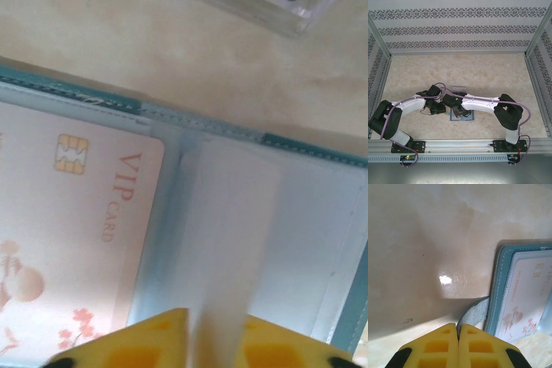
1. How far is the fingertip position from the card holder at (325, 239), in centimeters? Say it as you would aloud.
Six centimetres
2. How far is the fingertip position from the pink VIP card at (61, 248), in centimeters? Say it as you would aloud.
Five centimetres
